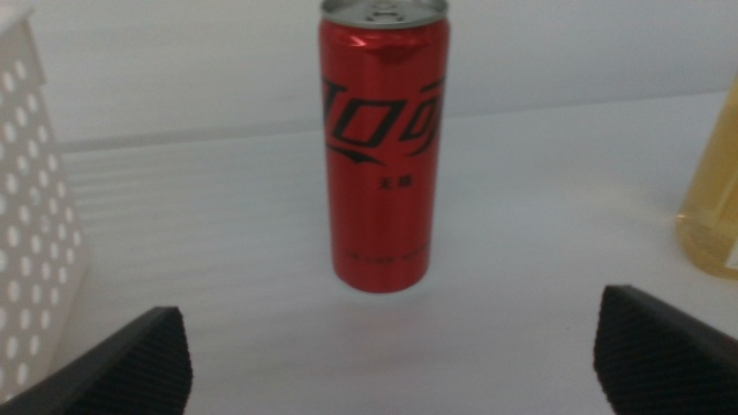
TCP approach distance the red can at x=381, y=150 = 0.118 m.
